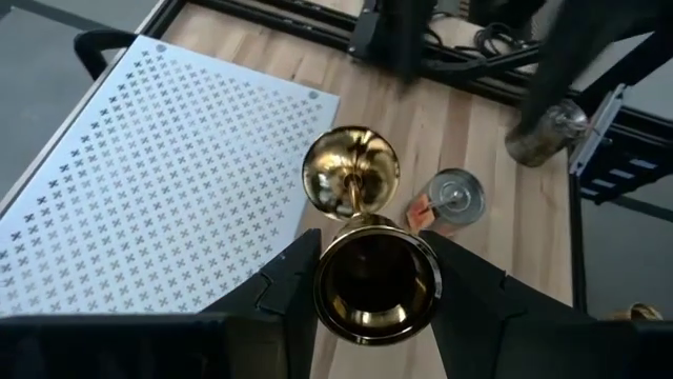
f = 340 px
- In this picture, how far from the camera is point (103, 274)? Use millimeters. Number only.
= 269
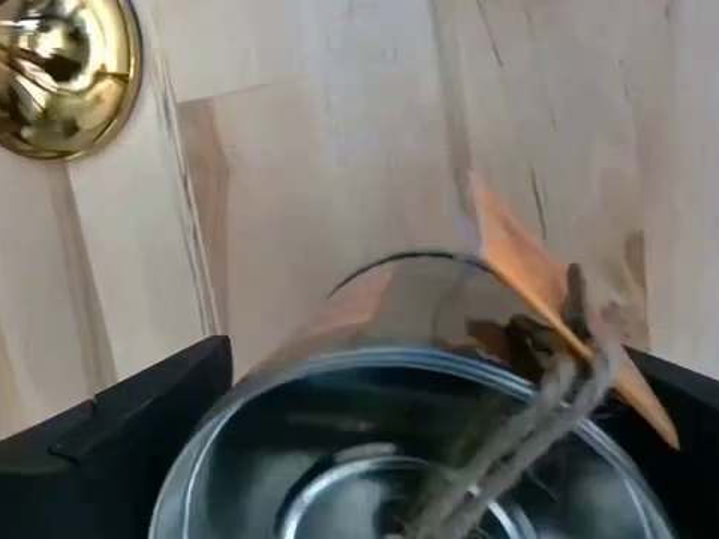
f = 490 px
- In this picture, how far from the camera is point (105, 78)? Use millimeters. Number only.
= 151
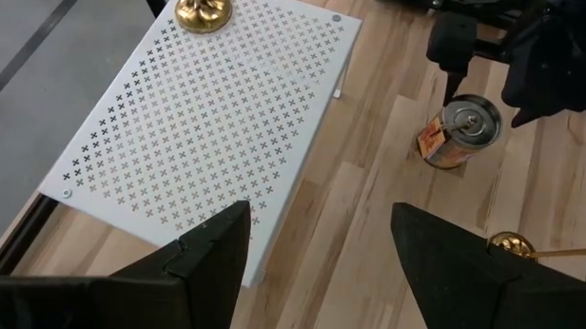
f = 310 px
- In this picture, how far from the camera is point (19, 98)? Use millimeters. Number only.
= 1498
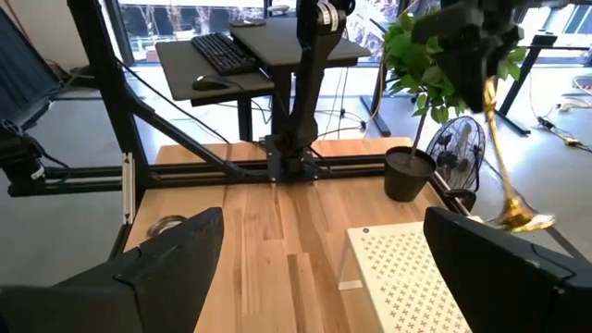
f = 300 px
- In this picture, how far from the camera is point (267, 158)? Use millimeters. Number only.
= 817
